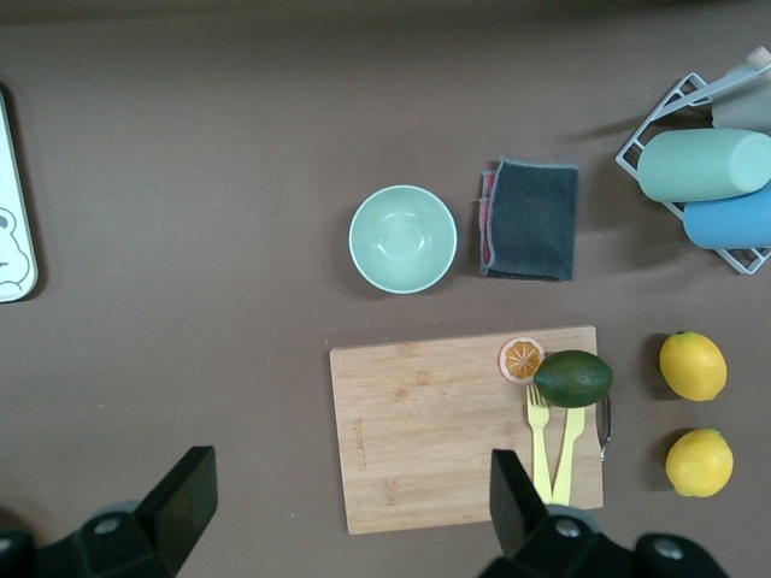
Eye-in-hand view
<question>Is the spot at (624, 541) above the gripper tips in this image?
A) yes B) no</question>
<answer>B</answer>
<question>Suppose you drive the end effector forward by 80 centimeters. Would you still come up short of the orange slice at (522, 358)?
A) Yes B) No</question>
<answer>B</answer>
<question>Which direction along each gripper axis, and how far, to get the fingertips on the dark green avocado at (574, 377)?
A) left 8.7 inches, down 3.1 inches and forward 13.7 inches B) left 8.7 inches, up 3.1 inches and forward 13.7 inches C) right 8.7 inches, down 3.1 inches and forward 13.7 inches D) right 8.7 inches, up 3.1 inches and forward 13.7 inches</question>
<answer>C</answer>
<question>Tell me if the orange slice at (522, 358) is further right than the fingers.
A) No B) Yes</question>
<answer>B</answer>
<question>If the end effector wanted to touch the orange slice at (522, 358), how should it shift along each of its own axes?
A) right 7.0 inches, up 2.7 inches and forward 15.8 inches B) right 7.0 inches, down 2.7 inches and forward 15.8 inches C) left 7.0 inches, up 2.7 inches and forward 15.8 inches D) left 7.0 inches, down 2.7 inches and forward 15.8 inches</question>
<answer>B</answer>
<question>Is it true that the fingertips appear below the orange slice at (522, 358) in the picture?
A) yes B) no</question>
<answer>A</answer>
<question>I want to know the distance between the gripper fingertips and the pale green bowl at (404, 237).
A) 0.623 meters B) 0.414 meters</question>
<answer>B</answer>
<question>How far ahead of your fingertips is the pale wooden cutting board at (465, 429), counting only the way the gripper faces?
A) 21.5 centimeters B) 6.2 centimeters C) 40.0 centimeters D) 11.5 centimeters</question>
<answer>C</answer>
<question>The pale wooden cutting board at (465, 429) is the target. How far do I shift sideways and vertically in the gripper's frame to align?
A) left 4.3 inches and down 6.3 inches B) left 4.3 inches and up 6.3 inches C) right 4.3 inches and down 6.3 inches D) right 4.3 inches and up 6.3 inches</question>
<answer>C</answer>
